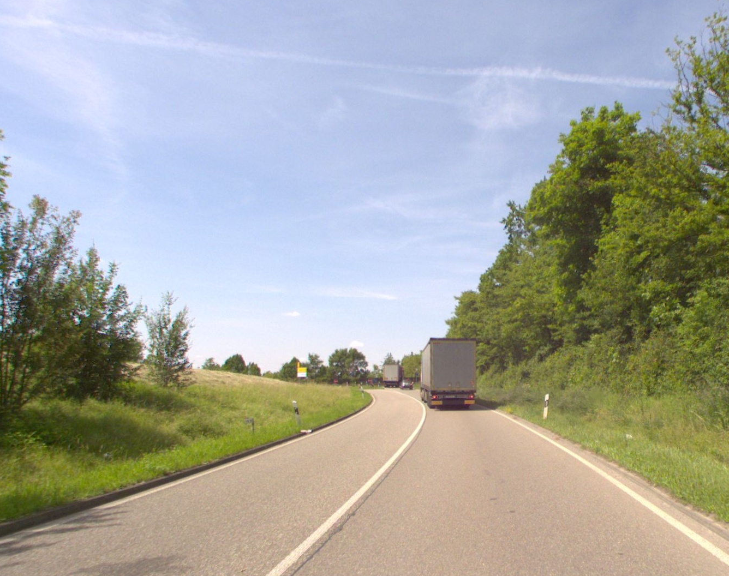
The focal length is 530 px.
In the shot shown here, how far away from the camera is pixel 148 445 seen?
14.0 metres

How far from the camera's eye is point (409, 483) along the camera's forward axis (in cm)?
776

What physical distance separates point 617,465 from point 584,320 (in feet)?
64.3

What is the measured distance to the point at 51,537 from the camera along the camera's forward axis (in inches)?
246

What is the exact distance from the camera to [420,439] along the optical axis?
1412 cm

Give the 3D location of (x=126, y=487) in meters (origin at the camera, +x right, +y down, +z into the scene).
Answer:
(-3.53, 3.07, 8.81)

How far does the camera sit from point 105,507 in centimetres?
786

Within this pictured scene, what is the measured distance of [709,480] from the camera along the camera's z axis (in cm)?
572

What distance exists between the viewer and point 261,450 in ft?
45.2

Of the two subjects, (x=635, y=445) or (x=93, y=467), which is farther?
(x=93, y=467)

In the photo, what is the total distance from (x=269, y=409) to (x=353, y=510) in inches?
722

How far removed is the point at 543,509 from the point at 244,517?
3.55 meters

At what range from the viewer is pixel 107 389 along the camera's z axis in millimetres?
18456

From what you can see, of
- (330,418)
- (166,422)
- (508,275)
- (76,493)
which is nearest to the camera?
(76,493)

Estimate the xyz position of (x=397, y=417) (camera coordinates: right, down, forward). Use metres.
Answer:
(1.56, 5.70, 23.48)

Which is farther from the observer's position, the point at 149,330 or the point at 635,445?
the point at 149,330

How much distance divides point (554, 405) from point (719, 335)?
35.4 feet

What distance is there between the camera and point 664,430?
34.9 ft

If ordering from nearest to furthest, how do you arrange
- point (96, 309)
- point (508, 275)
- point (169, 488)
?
1. point (169, 488)
2. point (96, 309)
3. point (508, 275)

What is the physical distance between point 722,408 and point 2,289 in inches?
641

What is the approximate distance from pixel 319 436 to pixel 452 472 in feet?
28.7

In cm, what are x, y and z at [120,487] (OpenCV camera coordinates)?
(-358, 305, 874)

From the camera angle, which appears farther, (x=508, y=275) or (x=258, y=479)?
(x=508, y=275)
